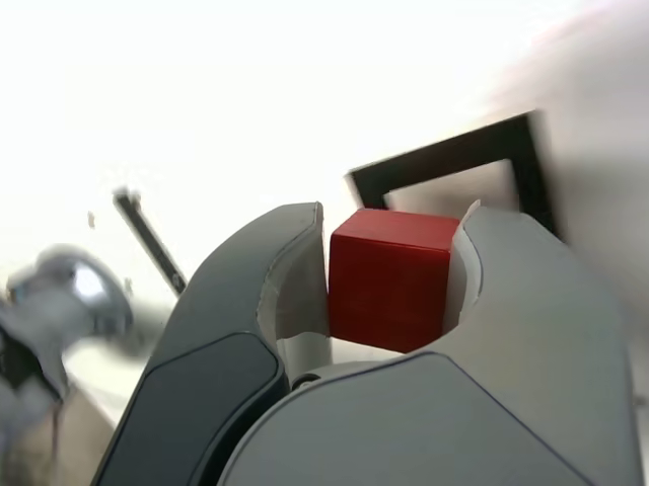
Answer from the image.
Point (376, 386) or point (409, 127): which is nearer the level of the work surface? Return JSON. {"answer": "point (409, 127)"}
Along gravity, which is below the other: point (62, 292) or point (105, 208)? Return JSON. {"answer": "point (105, 208)"}
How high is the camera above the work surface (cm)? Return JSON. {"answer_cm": 20.4}
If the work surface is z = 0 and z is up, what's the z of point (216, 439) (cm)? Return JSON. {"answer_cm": 17.7}
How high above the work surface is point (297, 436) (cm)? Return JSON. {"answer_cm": 17.5}
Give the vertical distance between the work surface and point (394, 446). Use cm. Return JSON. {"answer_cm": 17.3}
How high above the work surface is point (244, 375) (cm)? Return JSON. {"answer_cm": 16.6}
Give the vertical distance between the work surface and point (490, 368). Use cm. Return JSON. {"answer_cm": 15.7}
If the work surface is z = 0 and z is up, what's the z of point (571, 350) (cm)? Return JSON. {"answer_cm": 15.0}
